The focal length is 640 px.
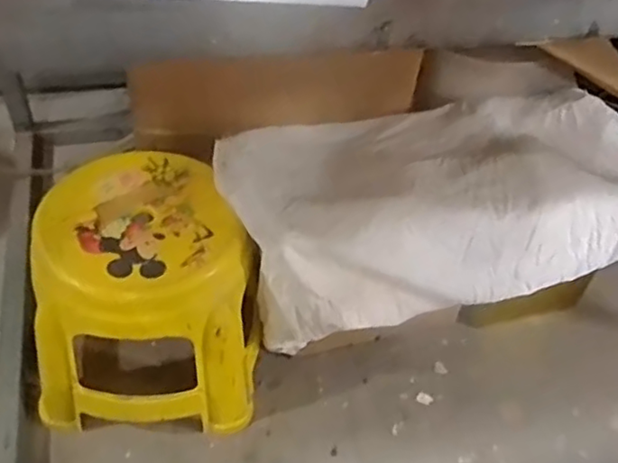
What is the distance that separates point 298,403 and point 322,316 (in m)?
0.216

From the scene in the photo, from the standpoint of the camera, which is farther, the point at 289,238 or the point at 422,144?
the point at 422,144

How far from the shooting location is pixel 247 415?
0.966 meters

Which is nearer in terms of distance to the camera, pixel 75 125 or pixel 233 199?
pixel 233 199

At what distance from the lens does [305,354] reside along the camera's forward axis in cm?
106.1

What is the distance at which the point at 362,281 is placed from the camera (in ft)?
2.855

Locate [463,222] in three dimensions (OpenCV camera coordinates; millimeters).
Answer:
(215, -12, 893)

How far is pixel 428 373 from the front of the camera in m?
1.056

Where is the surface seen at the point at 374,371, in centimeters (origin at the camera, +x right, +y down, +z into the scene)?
(10.8, 23.1, 105.2)

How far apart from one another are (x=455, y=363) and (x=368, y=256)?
0.325 metres

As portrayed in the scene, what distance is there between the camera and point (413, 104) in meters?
1.069

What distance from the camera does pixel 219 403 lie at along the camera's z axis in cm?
92.3

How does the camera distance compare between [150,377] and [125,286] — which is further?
[150,377]

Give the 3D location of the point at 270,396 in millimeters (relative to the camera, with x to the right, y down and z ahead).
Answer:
(-61, 262, 1007)

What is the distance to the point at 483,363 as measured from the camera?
3.490ft

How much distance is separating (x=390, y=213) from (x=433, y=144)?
228mm

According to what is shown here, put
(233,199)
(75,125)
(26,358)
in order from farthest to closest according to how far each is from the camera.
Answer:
(75,125) > (26,358) > (233,199)

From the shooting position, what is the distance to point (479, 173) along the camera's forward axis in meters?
0.955

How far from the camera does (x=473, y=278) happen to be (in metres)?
0.933

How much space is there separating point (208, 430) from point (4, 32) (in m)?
0.803

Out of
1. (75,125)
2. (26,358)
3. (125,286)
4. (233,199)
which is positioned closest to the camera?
(125,286)

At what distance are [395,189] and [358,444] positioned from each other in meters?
0.395

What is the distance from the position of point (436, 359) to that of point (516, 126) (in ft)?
1.362
